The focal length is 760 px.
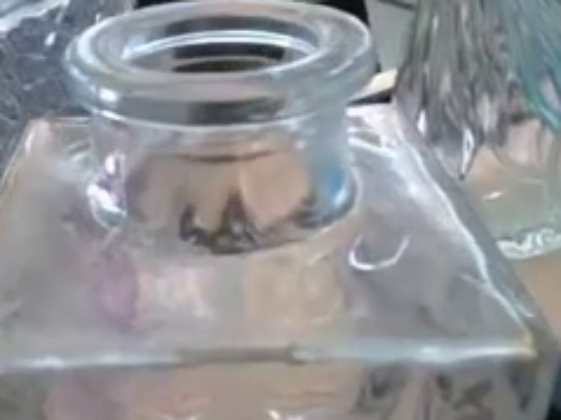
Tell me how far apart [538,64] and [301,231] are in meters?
0.169

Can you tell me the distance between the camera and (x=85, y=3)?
188 mm

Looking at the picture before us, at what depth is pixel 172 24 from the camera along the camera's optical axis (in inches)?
3.26

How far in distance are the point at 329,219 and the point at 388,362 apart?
1.5cm

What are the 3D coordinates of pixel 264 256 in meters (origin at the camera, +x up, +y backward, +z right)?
(-0.004, -0.070, -0.002)

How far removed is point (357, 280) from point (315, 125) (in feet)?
0.047

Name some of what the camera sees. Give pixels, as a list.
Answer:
- clear square vase (240, 332)

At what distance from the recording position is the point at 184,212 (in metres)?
0.070

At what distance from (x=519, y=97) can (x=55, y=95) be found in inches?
4.94

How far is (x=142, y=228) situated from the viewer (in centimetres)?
7.1

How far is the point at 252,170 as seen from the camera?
0.069m

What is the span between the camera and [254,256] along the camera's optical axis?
0.230ft

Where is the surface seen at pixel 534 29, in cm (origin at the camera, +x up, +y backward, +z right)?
(4.8, -22.1, 6.6)

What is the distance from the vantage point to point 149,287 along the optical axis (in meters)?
0.067

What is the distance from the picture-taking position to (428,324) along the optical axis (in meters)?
0.067
